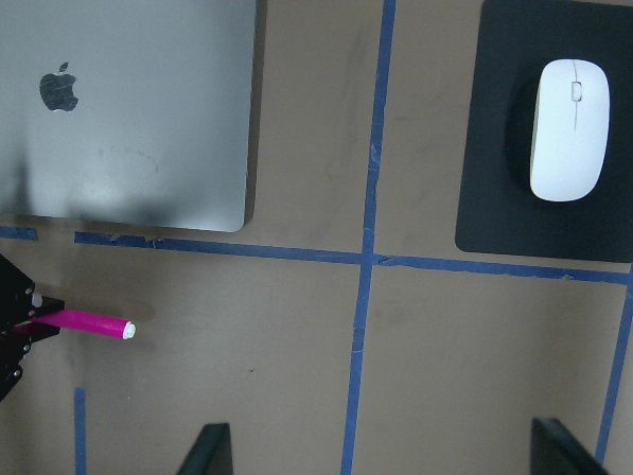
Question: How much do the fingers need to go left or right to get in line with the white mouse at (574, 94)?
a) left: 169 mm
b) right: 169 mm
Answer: b)

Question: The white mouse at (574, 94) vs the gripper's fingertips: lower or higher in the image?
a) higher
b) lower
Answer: a)

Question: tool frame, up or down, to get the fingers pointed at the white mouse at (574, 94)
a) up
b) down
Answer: a)

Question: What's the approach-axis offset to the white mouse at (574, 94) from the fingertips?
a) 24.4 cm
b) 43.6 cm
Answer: a)

